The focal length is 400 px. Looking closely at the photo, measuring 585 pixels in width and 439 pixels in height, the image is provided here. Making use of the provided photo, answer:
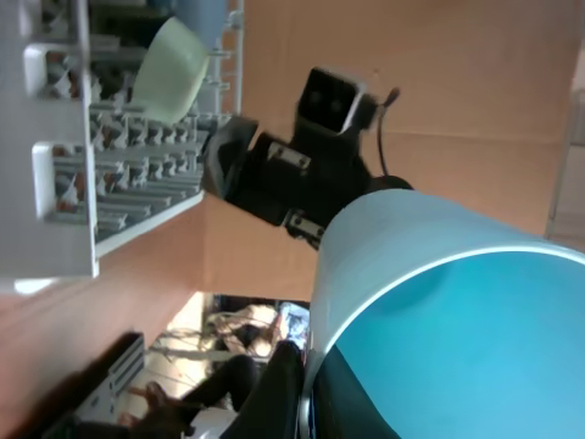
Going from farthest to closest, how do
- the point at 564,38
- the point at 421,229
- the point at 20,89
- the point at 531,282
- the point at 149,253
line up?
the point at 564,38 → the point at 149,253 → the point at 20,89 → the point at 531,282 → the point at 421,229

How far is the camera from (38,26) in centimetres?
29.8

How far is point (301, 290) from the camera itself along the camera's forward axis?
0.95m

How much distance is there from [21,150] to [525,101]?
884 mm

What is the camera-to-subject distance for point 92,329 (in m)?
0.51

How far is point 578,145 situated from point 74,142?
132.59 inches

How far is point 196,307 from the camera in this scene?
11.500 ft

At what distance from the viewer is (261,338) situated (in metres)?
3.50

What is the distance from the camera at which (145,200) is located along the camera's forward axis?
519 millimetres

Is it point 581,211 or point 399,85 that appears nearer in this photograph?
point 399,85

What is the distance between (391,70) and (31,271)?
75.9 cm

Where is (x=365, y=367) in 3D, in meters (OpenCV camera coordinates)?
(0.025, 0.050, 0.132)

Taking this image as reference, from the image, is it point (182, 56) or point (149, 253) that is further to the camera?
point (149, 253)

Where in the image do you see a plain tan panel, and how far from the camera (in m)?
(463, 98), 0.834 m

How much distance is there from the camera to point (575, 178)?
2758mm

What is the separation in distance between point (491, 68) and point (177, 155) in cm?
66.2

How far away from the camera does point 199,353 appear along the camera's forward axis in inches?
123.42

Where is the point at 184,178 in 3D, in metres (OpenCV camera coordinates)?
(-0.190, -0.072, 0.708)
